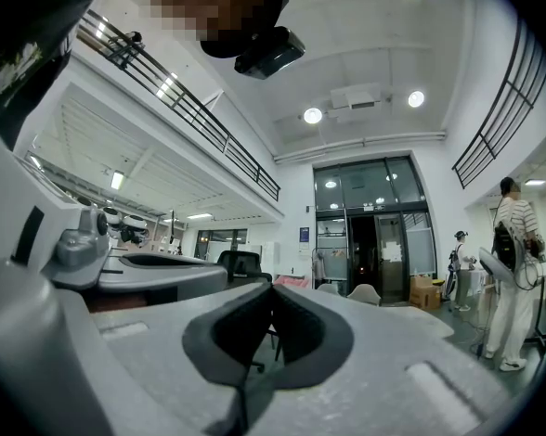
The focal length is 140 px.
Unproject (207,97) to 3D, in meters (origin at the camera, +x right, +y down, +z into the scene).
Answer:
(-1.779, -3.277, 2.885)

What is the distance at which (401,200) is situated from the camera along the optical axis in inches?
133.00

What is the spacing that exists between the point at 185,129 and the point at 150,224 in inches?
220.37

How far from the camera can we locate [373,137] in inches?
137.35

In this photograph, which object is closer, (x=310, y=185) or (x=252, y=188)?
(x=252, y=188)

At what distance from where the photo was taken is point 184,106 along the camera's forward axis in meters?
2.201

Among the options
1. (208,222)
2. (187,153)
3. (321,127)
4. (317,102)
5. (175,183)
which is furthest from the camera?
(208,222)

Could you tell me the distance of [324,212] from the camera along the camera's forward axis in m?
4.322

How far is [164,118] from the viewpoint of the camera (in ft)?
4.406

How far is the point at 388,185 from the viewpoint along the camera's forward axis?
3.679 metres

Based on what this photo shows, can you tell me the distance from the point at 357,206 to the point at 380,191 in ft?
2.954

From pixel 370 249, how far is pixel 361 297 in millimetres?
2284

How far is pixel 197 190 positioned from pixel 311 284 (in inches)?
156.11

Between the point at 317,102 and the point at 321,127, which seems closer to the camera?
the point at 317,102

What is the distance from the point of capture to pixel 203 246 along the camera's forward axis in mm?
5995

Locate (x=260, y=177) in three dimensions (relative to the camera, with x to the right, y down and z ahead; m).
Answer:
(-0.381, -1.235, 4.160)

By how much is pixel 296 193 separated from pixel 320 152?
1.641m

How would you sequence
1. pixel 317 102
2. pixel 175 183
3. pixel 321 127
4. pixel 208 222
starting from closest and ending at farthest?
pixel 175 183 < pixel 317 102 < pixel 321 127 < pixel 208 222

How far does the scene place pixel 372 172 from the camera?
402.2cm

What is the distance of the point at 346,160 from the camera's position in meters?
4.338

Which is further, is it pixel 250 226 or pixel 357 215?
pixel 250 226

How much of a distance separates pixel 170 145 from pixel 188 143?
30.9 cm

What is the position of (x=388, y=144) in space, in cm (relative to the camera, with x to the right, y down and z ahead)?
(386.5, -244.0, 356.1)
